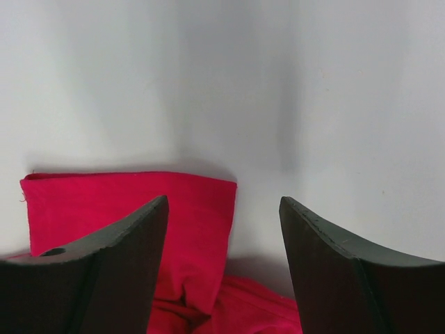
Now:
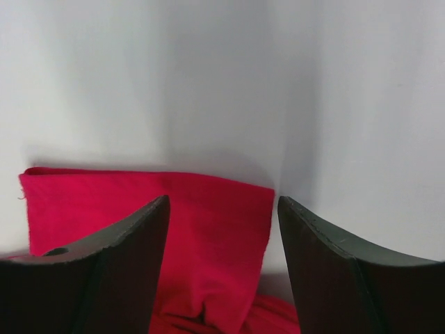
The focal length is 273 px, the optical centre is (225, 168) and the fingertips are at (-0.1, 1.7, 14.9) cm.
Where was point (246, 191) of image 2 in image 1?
[211, 184]
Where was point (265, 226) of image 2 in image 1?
[230, 214]
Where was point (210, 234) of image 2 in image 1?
[182, 222]
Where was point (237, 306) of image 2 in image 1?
[209, 285]
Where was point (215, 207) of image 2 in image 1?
[187, 198]
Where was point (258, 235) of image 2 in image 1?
[224, 222]
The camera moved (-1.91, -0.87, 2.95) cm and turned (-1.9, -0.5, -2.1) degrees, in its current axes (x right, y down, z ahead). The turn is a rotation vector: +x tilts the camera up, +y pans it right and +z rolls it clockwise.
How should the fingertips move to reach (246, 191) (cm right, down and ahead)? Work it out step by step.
Match in image 1: (211, 184)
Lens distortion: small
Corrected for the turn = (211, 184) rotated by (1.9, 0.5, 2.1) degrees = (213, 174)
Parallax in x = 213 - 246 = -33 px
Pixels from centre = 213 - 225 = -12 px
Depth = (focal length * move right - pixels from centre * move ahead) / parallax = (273 * (-1.91) - (-12) * 2.95) / (-33) = (-521.43 - (-35.4)) / (-33) = -486.03 / (-33) = 14.7 cm
Right of the camera = (x - centre x) * depth / focal length = (246 - 225) * 14.7 / 273 = 1.1 cm
Down from the camera = (y - centre y) * depth / focal length = (191 - 168) * 14.7 / 273 = 1.2 cm
Offset = (right, down, depth) - fingertips = (1.1, 1.2, 14.7) - (-0.1, 1.7, 14.9) = (1.2, -0.5, -0.2) cm
Between the fingers? yes
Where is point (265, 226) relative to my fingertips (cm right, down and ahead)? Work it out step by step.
Match in image 1: (230, 214)
Lens distortion: small
Corrected for the turn = (230, 214) rotated by (1.9, 0.5, 2.1) degrees = (231, 205)
Parallax in x = 231 - 265 = -34 px
Pixels from centre = 231 - 225 = 6 px
Depth = (focal length * move right - pixels from centre * move ahead) / parallax = (273 * (-1.91) - 6 * 2.95) / (-34) = (-521.43 - 17.7) / (-34) = -539.13 / (-34) = 15.9 cm
Right of the camera = (x - centre x) * depth / focal length = (265 - 225) * 15.9 / 273 = 2.3 cm
Down from the camera = (y - centre y) * depth / focal length = (226 - 168) * 15.9 / 273 = 3.4 cm
Offset = (right, down, depth) - fingertips = (2.3, 3.4, 15.9) - (-0.1, 1.7, 14.9) = (2.4, 1.7, 1.0) cm
Between the fingers? no
